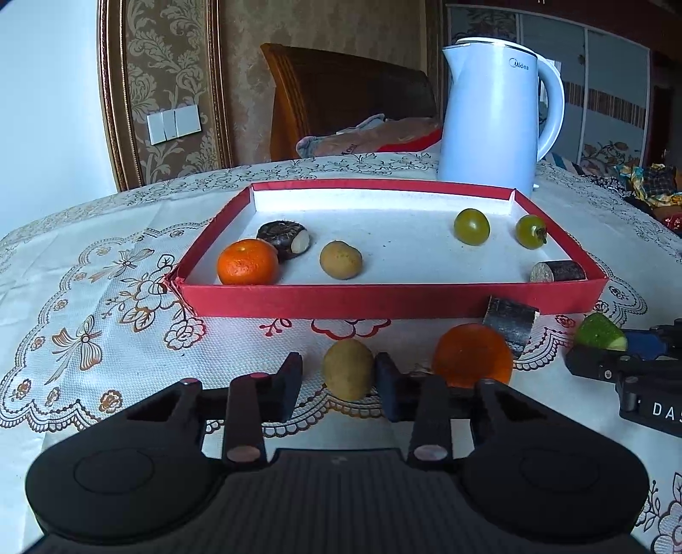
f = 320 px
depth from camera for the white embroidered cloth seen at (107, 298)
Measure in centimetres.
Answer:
around 22.6 cm
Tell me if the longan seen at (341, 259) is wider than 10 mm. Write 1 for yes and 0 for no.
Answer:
1
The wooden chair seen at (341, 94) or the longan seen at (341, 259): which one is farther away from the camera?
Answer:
the wooden chair
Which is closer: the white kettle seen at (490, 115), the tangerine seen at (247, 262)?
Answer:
the tangerine
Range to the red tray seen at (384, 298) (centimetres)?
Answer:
around 19.1 cm
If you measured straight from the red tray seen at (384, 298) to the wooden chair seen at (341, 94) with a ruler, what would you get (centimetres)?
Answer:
around 138.5 cm
